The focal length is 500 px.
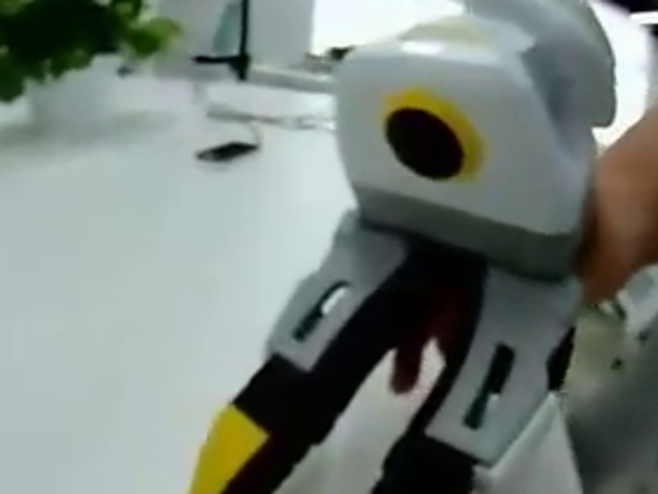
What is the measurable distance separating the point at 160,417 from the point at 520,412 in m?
0.143

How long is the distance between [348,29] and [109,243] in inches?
175.75

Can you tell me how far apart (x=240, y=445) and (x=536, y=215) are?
10.8cm

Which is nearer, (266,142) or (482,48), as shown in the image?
(482,48)

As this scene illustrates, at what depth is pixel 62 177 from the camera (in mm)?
481

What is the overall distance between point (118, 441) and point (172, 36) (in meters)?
0.673

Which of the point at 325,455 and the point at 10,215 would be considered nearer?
the point at 325,455

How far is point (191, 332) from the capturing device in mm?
253

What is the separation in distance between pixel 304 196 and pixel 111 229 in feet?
0.712

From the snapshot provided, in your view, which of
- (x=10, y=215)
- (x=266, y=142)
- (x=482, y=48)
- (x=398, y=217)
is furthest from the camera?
(x=266, y=142)

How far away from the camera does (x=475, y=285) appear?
0.497ft

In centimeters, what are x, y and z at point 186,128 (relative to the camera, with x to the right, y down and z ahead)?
(-22.4, -20.5, 80.2)

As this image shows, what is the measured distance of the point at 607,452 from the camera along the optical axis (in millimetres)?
240

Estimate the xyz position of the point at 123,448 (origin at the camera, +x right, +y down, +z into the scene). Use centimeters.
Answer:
(-7.8, 7.7, 16.9)

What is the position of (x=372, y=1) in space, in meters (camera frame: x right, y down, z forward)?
(0.543, -2.281, 4.258)

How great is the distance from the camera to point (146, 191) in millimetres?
462

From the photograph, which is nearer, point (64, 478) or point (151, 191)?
point (64, 478)

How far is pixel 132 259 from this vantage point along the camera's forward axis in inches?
12.63

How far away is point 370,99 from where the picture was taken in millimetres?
132

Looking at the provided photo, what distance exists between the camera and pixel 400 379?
0.669 feet

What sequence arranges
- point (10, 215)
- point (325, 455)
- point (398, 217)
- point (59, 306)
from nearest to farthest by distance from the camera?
point (398, 217) < point (325, 455) < point (59, 306) < point (10, 215)

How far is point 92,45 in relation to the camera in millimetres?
633

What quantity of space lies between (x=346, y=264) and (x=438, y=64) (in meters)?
0.080
